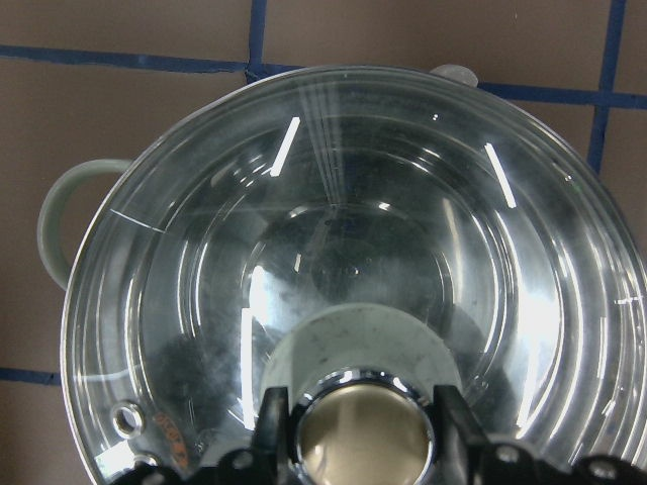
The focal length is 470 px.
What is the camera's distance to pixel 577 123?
0.320 metres

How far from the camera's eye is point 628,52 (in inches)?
12.33

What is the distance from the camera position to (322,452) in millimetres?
134

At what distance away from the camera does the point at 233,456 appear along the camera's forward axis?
0.364 feet

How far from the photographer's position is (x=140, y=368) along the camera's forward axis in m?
0.214

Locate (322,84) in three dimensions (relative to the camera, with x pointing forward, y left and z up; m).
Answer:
(0.192, 0.003, 0.064)

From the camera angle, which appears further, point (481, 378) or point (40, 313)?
point (40, 313)

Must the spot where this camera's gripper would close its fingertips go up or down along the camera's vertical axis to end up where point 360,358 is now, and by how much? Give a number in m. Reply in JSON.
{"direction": "up", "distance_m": 0.023}

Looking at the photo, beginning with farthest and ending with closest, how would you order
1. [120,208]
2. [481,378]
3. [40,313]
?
[40,313]
[481,378]
[120,208]

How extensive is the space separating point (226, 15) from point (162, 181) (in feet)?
0.571

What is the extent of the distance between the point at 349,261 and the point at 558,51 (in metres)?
0.204

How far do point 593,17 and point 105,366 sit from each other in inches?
14.14

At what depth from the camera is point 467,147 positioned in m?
0.209

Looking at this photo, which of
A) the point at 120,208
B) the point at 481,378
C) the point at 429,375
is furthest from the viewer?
the point at 481,378

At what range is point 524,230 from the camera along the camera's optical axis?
0.739 ft

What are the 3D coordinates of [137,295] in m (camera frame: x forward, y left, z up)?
(0.215, 0.088, -0.026)

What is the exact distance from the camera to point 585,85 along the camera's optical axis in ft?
1.039

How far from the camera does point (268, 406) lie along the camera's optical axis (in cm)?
14.0

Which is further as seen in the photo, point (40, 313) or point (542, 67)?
point (40, 313)

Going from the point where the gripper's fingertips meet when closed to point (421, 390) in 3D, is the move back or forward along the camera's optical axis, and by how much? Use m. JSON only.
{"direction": "back", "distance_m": 0.021}

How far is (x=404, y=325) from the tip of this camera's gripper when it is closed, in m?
0.034

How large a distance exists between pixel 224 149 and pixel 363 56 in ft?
0.516

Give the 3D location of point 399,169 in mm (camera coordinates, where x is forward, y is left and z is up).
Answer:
(246, -37, 37)

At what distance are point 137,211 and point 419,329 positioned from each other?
5.00 inches

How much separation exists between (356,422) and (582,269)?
131 millimetres

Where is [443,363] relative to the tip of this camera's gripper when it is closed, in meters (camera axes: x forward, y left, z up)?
(0.002, -0.029, 0.017)
